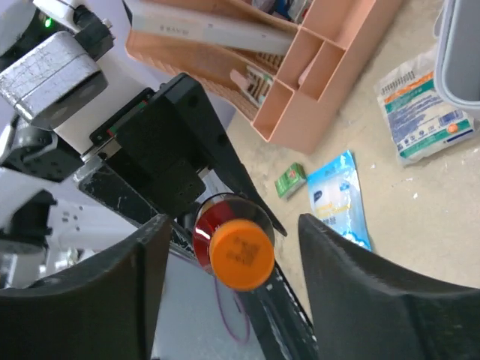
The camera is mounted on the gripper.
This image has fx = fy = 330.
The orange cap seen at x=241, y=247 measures 3.0 cm across.
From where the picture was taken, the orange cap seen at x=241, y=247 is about 13.7 cm away.
